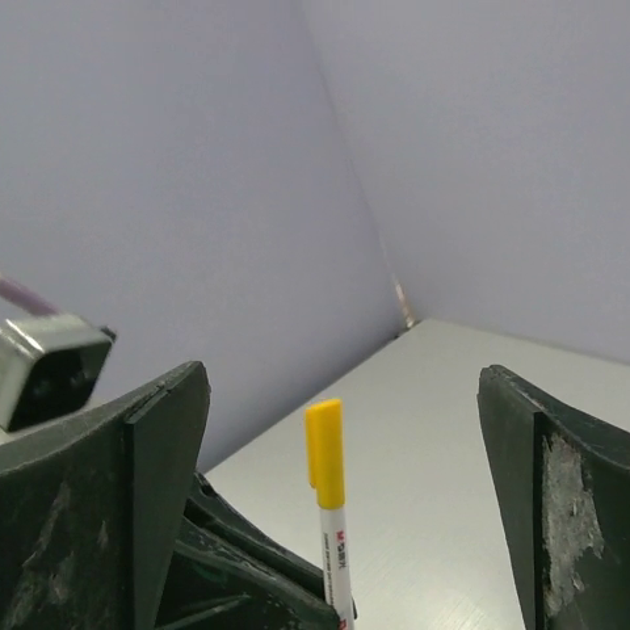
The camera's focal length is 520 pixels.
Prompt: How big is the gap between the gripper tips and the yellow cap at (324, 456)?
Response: 6.4 cm

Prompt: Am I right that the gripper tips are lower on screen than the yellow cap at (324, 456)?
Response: no

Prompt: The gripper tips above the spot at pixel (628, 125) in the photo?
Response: no

